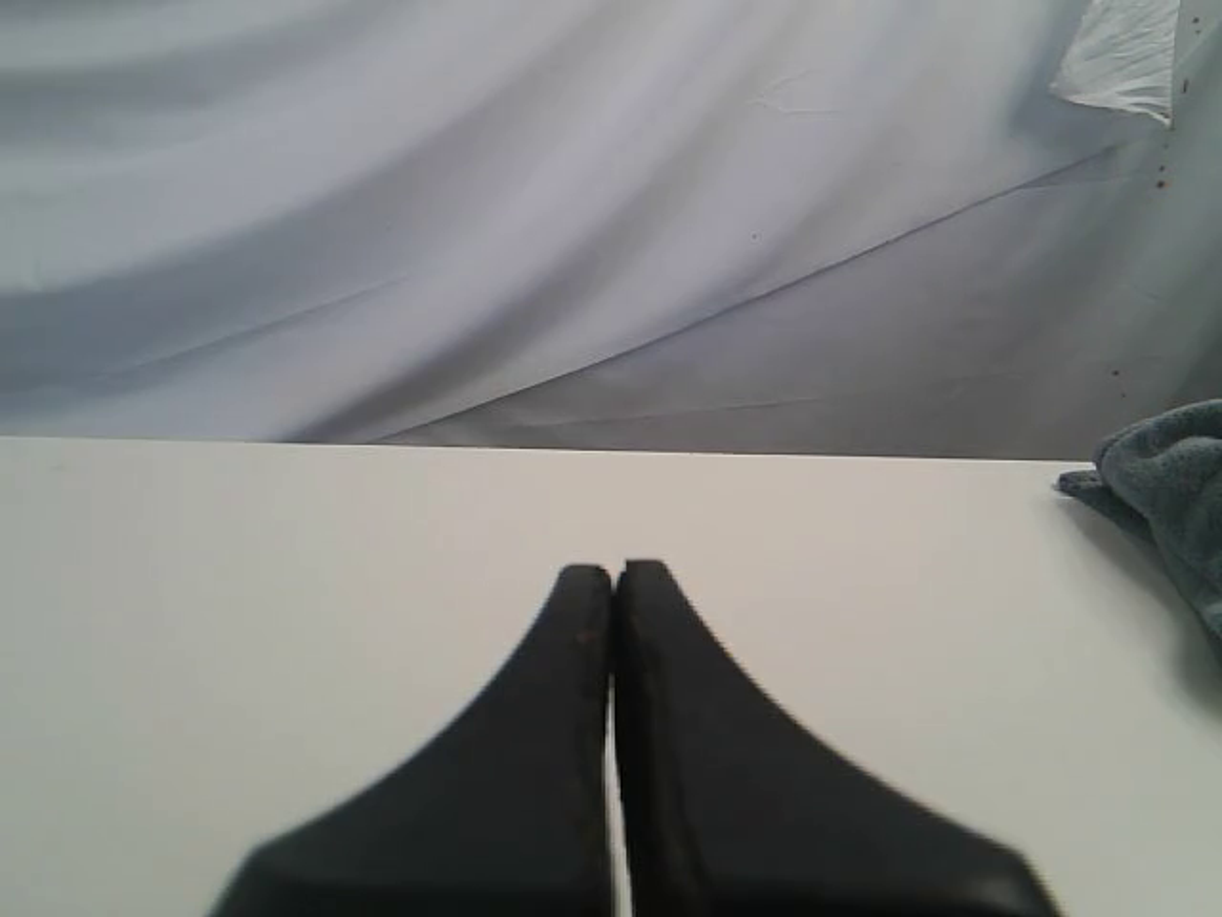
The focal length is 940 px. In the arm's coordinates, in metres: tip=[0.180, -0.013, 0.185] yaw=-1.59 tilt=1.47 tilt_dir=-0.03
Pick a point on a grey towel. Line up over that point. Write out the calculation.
Grey towel: at (1156, 486)
Where the gripper would land: below the picture
Error right in the picture ≈ 0.202 m
Error up in the picture ≈ 0.205 m
Picture right, in the arm's axes = (cos(yaw), sin(yaw)) = (cos(-1.59), sin(-1.59)) = (-0.019, -1.000)
Picture up, in the arm's axes = (-sin(yaw), cos(yaw)) = (1.000, -0.019)
Move = error right × picture right + error up × picture up = 0.202 × (-0.019, -1.000) + 0.205 × (1.000, -0.019) = (0.201, -0.206) m
Goal = tip + move = (0.180, -0.013) + (0.201, -0.206) = (0.381, -0.219) m
Length of the move = √(0.201² + (-0.206)²) = 0.288 m
Lined up to begin with (within 0.02 m)? 0.288 ≥ 0.02, so no
